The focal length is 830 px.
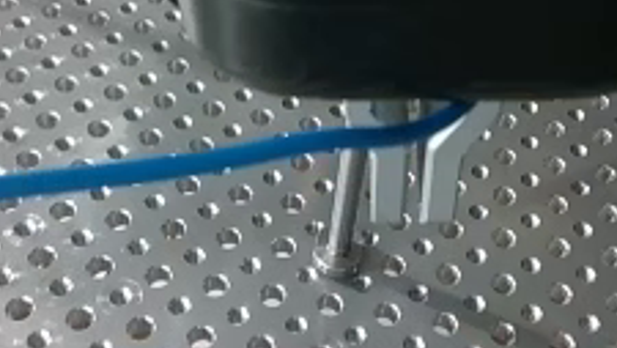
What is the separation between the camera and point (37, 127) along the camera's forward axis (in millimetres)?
327

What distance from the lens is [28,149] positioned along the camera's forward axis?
1.053ft

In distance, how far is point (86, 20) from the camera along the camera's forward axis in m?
0.365

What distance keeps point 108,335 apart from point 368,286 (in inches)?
3.50

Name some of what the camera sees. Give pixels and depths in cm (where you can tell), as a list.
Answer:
- blue cable (75, 176)
- thin post (346, 206): 27.1 cm

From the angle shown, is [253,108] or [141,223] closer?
[141,223]

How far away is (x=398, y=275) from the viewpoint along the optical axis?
303mm

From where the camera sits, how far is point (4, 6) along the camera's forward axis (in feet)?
1.219

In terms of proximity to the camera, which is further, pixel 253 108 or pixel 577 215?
pixel 253 108

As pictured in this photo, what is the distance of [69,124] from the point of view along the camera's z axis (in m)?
0.330

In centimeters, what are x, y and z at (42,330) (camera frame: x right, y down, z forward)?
(-8.6, 5.0, 27.7)

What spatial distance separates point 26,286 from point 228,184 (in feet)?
0.258

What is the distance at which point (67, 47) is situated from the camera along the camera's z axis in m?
0.354

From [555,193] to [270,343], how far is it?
0.417 ft

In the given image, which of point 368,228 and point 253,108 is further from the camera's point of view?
point 253,108

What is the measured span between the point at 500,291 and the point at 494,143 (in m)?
0.067

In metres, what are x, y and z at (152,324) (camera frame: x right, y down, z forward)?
(-0.052, 0.050, 0.281)

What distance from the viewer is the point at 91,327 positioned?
0.912 ft
